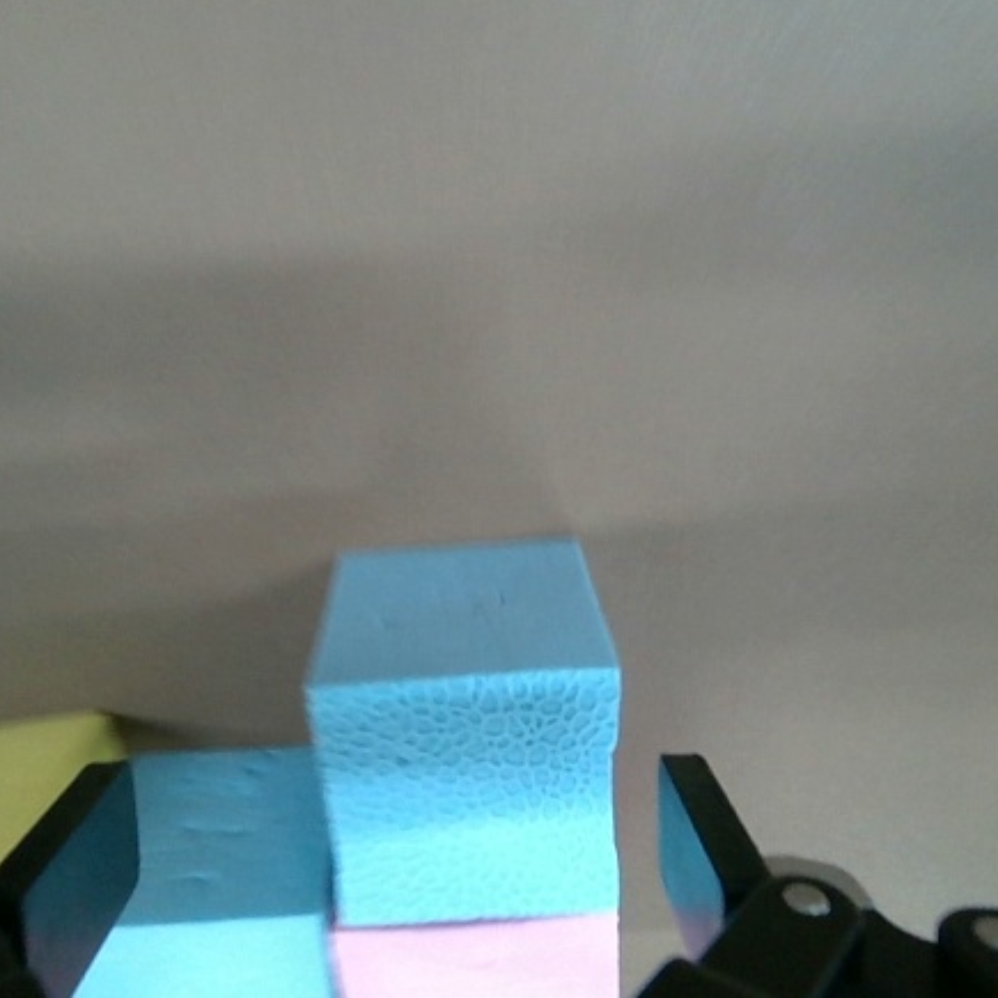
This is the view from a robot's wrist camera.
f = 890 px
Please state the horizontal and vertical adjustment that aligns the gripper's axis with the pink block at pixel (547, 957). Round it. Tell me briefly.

3 centimetres right and 5 centimetres down.

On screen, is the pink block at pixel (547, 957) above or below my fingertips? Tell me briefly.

The pink block at pixel (547, 957) appears below the fingertips in the photo.

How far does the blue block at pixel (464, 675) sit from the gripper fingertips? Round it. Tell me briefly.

About 2 centimetres from the blue block at pixel (464, 675).

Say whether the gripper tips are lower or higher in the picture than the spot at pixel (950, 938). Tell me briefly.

The gripper tips are higher in the picture.

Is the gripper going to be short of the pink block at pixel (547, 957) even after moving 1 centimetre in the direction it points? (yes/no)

yes

